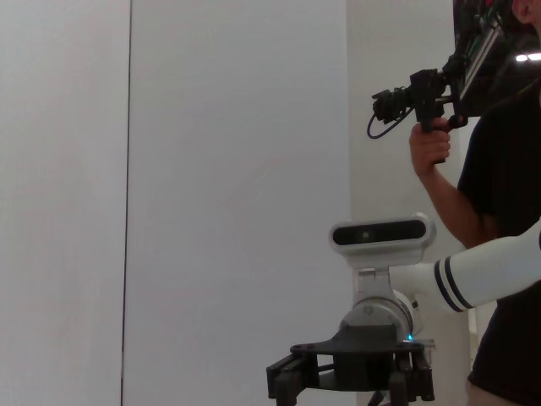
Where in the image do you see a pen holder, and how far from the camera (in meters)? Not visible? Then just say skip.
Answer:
skip
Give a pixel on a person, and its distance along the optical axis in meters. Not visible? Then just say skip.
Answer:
(x=499, y=211), 0.989 metres
